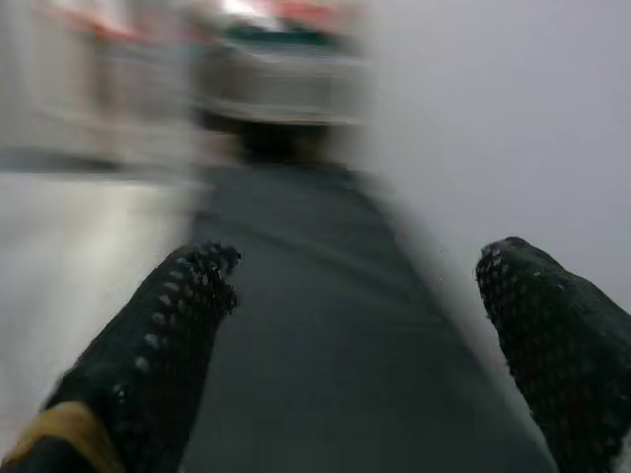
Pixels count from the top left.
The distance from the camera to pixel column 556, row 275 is 7.8 centimetres.
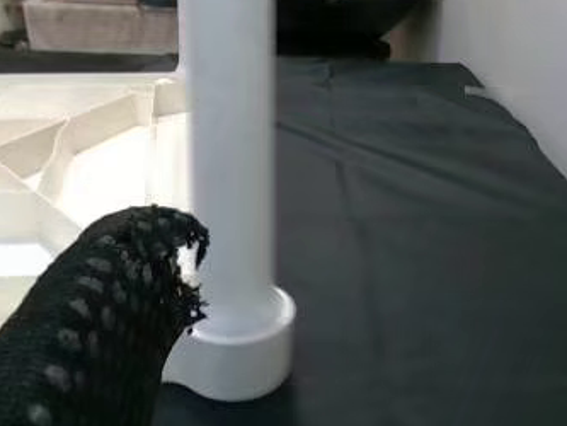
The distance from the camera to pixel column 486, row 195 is 57.7 centimetres.
